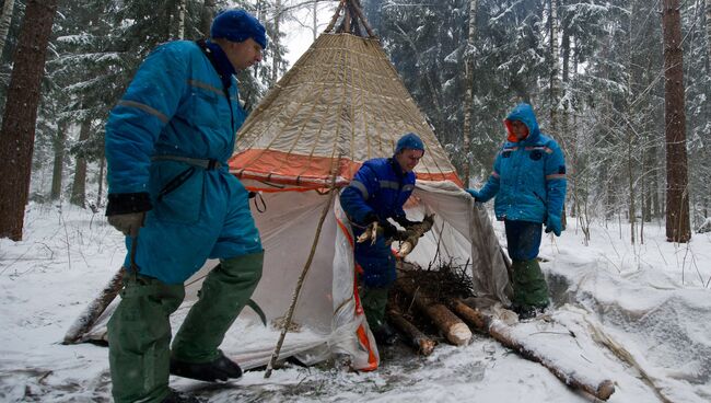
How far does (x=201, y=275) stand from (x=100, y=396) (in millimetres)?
1542

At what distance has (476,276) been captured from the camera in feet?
11.7

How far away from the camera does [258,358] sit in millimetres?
2561

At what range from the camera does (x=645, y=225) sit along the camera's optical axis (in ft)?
37.4

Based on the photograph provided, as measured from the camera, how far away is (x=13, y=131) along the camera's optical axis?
5293 millimetres

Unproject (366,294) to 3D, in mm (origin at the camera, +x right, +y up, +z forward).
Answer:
(81, -650, 3002)

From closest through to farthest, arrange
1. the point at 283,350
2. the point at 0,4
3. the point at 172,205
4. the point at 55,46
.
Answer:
the point at 172,205 < the point at 283,350 < the point at 0,4 < the point at 55,46

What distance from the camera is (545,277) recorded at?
12.0 ft

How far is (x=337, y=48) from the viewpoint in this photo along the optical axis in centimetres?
460

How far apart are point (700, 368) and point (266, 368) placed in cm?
233

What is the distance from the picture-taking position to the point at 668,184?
638 cm

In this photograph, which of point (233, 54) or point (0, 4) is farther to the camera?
point (0, 4)

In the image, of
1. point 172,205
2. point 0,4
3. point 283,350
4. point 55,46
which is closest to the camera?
point 172,205

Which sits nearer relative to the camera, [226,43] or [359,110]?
[226,43]

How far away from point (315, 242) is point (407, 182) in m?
0.80

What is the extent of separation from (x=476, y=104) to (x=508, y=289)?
997cm

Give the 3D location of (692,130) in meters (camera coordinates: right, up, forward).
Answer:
(11.52, 2.41, 14.58)

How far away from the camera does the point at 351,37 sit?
478 centimetres

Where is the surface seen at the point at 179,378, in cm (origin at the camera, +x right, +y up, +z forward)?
(-91, -91, 221)

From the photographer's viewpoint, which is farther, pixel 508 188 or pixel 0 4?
pixel 0 4

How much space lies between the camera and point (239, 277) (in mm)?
1927

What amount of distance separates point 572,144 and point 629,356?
6316mm

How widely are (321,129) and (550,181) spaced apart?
1955 millimetres
